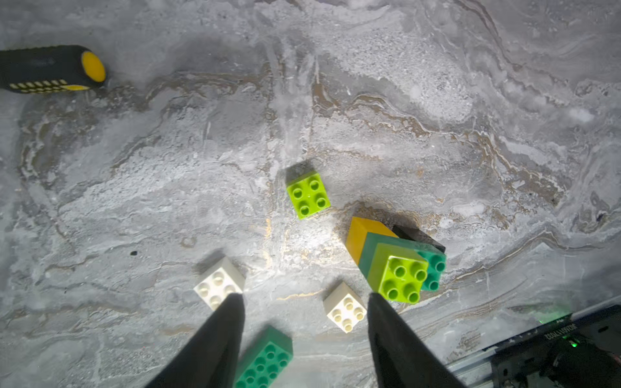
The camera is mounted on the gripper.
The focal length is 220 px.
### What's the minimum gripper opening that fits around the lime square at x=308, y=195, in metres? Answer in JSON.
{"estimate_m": 0.032}

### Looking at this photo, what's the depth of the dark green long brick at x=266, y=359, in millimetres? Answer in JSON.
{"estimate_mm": 220}

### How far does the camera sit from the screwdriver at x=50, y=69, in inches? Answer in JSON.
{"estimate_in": 5.8}

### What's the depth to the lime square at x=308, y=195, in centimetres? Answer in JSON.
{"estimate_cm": 19.3}

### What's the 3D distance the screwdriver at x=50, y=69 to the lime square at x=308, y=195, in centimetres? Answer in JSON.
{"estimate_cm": 19.9}

